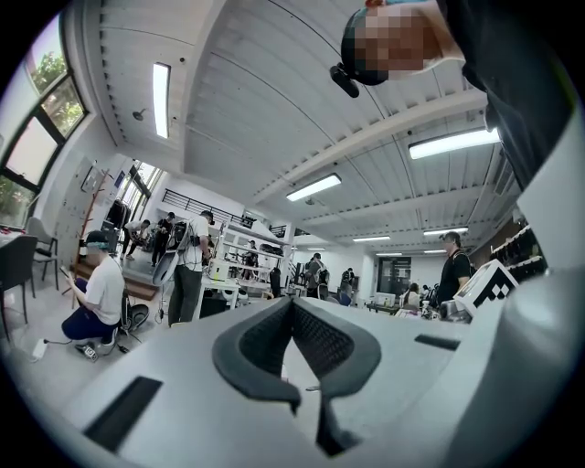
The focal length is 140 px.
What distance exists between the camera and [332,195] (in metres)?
2.94

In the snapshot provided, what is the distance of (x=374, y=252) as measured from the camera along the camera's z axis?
5.34 metres

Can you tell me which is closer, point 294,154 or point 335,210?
point 294,154

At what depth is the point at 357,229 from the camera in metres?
4.58

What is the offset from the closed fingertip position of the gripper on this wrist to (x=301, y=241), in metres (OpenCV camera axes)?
(0.389, 0.335, 5.343)

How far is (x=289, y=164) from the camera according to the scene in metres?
2.28

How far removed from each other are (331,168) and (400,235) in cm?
385.6

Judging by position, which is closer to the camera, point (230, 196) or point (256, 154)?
point (256, 154)

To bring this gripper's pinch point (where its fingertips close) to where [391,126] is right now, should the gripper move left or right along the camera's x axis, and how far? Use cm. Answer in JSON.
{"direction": "right", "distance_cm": 107.5}

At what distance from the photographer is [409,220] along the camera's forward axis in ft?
10.31

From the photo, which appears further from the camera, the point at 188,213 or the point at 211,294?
the point at 188,213

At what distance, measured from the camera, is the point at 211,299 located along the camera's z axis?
1.66 metres

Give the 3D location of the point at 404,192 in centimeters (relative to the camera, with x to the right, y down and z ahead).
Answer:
(223.3, -78.4, 221.0)

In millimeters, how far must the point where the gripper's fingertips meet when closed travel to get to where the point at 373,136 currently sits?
1889

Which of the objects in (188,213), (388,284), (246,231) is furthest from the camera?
(188,213)

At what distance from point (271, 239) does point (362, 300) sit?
14.310 ft

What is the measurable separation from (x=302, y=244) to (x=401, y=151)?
4.45 m

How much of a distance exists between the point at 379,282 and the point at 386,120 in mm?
6479

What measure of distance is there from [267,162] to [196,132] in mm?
1320

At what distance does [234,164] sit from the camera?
2420 mm

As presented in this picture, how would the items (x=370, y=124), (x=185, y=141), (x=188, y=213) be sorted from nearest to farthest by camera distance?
(x=370, y=124) → (x=185, y=141) → (x=188, y=213)

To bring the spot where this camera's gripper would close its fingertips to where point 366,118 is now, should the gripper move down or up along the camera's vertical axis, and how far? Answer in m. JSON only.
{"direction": "up", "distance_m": 1.365}

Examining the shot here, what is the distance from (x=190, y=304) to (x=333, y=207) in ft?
11.46

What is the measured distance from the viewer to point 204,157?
2.27 m

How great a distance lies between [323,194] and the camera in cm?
295.9

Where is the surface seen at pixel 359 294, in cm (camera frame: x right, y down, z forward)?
(267.5, 245.8, 478.4)

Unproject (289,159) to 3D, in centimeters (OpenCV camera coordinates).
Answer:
(-3.2, -121.6, 214.5)
